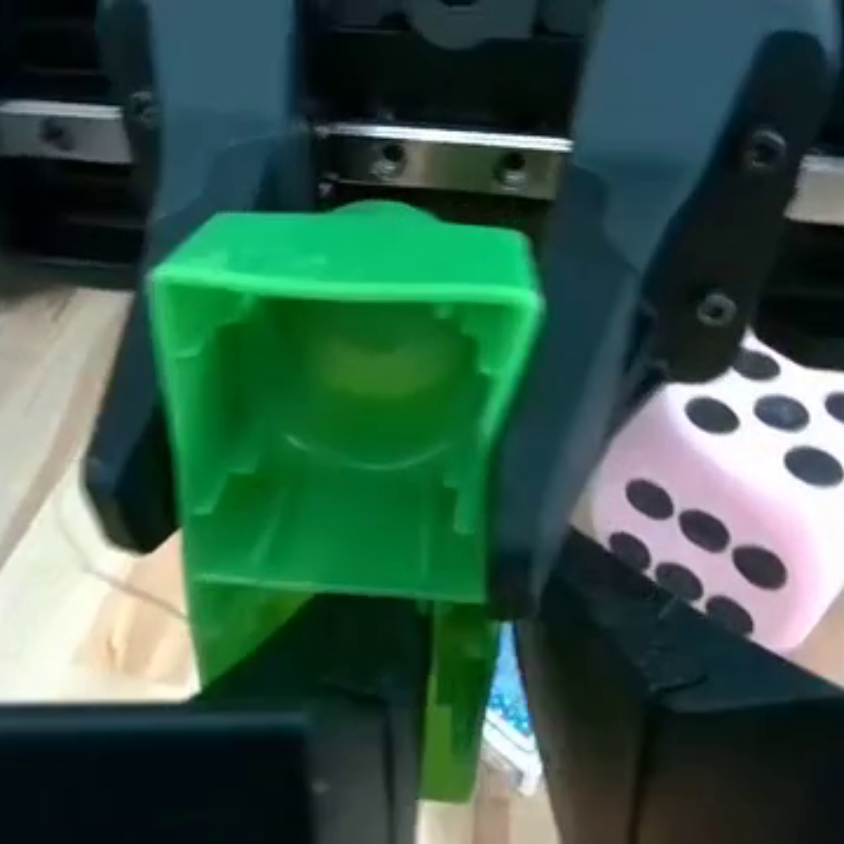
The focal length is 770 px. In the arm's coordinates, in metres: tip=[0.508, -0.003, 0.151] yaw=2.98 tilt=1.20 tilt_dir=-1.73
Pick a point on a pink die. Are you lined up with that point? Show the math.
Pink die: at (760, 460)
Where the gripper would land if lowered vertically: (483, 547)
Error right in the picture: about 0.092 m
Error up in the picture: about 0.093 m
Picture right, in the arm's axes = (cos(yaw), sin(yaw)) = (cos(2.98), sin(2.98)) = (-0.987, 0.161)
Picture up, in the arm's axes = (-sin(yaw), cos(yaw)) = (-0.161, -0.987)
Move = error right * picture right + error up * picture up = 0.092 * (-0.987, 0.161) + 0.093 * (-0.161, -0.987) = (-0.106, -0.077) m
New position = tip + move = (0.508, -0.003) + (-0.106, -0.077) = (0.402, -0.080) m
Distance to move = sqrt((-0.106)^2 + (-0.077)^2) = 0.131 m
Lined up (within 0.02 m)? 0.131 >= 0.02, so no
